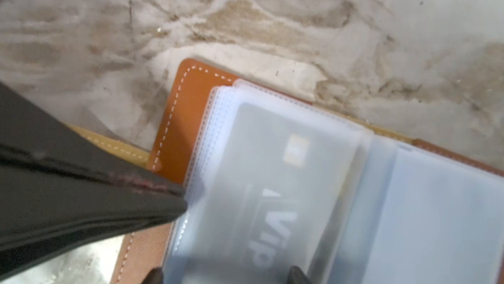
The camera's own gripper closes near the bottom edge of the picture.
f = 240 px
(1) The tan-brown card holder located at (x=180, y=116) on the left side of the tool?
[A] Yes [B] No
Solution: [A] Yes
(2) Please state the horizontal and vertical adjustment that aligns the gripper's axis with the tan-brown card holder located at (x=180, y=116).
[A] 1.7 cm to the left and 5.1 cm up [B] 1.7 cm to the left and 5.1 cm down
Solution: [A] 1.7 cm to the left and 5.1 cm up
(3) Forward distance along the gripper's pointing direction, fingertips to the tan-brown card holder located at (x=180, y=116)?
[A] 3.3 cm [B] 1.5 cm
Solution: [A] 3.3 cm
